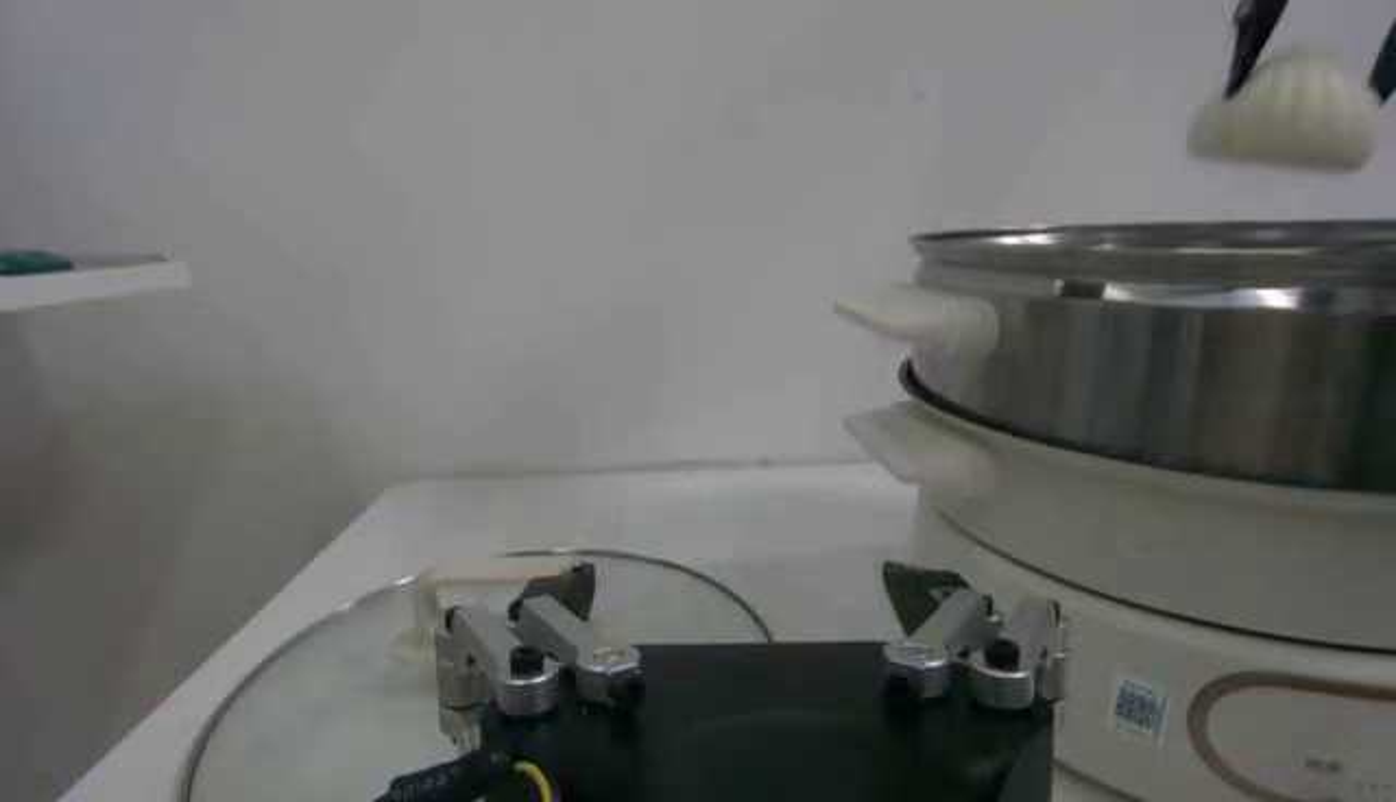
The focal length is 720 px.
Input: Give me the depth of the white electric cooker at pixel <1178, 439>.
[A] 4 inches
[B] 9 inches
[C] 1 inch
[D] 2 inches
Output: [B]
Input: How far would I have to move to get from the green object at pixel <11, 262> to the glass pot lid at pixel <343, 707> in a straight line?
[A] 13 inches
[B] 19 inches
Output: [A]
